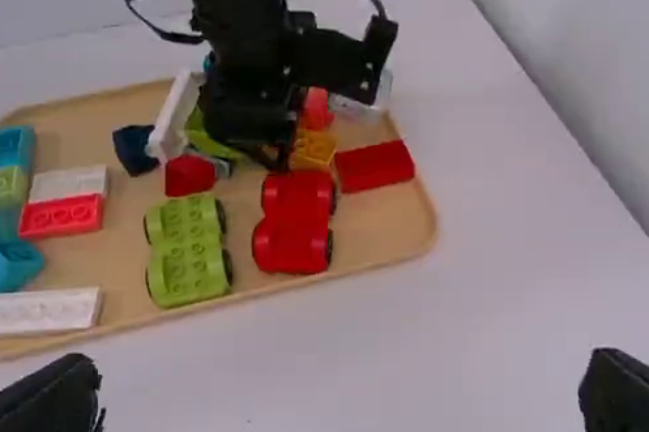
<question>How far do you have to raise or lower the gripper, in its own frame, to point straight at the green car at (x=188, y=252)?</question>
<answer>The up/down offset of the green car at (x=188, y=252) from the tool axis, in the gripper's own frame, is 14.3 cm down.</answer>
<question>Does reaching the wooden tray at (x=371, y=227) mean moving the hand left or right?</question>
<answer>Right, I think.</answer>
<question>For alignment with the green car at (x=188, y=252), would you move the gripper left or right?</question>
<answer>Left, judging by the image.</answer>
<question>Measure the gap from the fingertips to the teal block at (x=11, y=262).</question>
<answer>About 38.5 cm straight-line.</answer>
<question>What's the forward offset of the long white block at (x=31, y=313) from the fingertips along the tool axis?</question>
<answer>Around 23.0 cm to go.</answer>
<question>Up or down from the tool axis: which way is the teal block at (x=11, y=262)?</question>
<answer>In the gripper's own frame, pointing straight at the teal block at (x=11, y=262) requires the gripper to move down.</answer>
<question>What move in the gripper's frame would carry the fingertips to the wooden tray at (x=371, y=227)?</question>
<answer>The fingertips will meet the wooden tray at (x=371, y=227) after a gripper-frame move of 2.4 cm to the right, 14.3 cm down and 30.7 cm forward.</answer>
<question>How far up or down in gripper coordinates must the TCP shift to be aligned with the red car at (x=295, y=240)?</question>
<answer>The gripper's vertical error to the red car at (x=295, y=240), expressed in its own frame, is 13.4 cm down.</answer>
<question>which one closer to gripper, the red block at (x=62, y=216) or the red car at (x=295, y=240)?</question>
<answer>The nearer one: the red car.</answer>
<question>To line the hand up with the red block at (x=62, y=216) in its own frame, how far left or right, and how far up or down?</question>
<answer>To line the gripper up with the red block at (x=62, y=216) in its own frame, it should move 23.9 cm to the left and 13.4 cm down.</answer>
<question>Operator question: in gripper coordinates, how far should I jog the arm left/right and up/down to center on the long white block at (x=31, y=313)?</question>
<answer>The in-plane displacement from the gripper axis to the long white block at (x=31, y=313) amounts to 23.1 cm to the left and 17.4 cm down.</answer>
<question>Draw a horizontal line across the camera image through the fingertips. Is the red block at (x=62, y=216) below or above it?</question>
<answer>The red block at (x=62, y=216) appears above the fingertips in the camera image.</answer>
